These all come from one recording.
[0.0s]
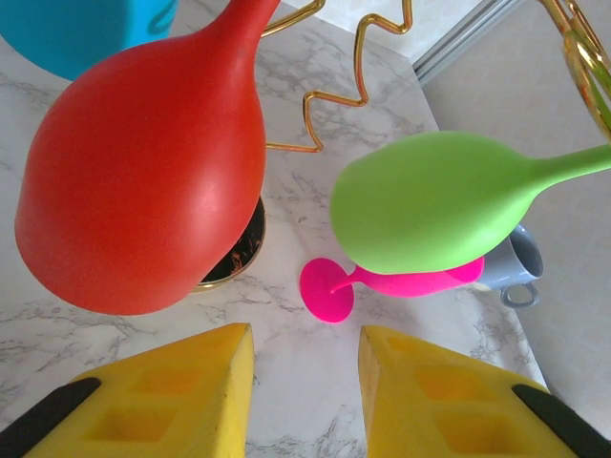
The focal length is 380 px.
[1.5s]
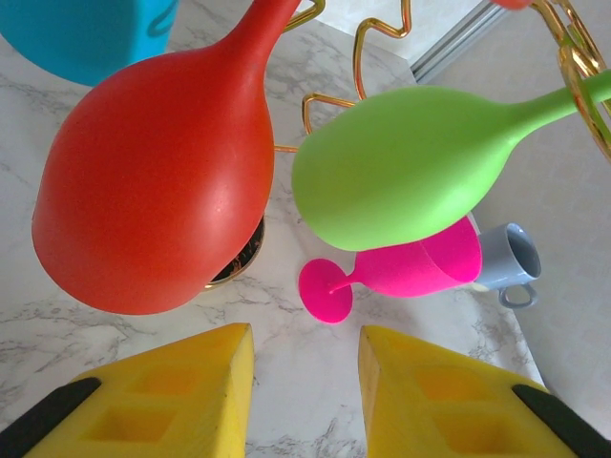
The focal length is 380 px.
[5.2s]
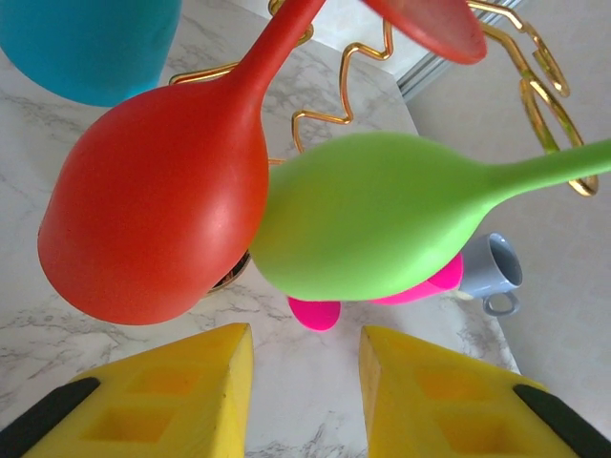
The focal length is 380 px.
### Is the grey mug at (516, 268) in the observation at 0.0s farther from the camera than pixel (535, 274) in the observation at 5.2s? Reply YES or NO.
NO

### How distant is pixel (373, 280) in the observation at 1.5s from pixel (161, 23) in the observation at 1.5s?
24.5 centimeters

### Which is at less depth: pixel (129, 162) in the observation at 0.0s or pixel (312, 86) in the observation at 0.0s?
pixel (129, 162) in the observation at 0.0s

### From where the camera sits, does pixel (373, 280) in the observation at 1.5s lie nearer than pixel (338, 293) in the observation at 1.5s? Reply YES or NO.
YES

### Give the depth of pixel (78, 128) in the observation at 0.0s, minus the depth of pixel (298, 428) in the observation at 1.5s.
-23.2 centimeters

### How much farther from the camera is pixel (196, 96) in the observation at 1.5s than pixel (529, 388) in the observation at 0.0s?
3.5 centimeters

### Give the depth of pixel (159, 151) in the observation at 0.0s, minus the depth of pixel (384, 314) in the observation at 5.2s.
-38.7 centimeters

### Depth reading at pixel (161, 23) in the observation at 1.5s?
18.7 centimeters

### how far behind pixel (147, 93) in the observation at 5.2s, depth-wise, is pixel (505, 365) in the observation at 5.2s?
50.1 centimeters

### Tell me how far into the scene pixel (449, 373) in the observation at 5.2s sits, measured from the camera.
7.0 centimeters

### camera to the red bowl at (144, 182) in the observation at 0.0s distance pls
10.8 centimeters

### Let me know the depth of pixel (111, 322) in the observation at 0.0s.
28.3 centimeters

